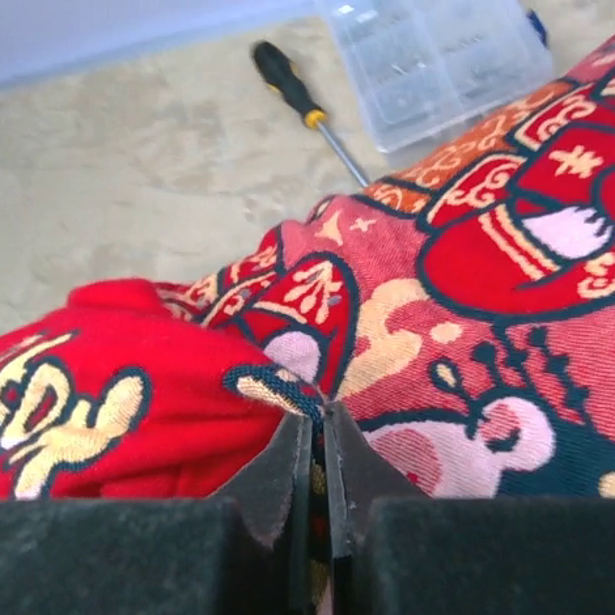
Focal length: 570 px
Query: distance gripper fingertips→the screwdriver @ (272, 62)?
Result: 42.6 cm
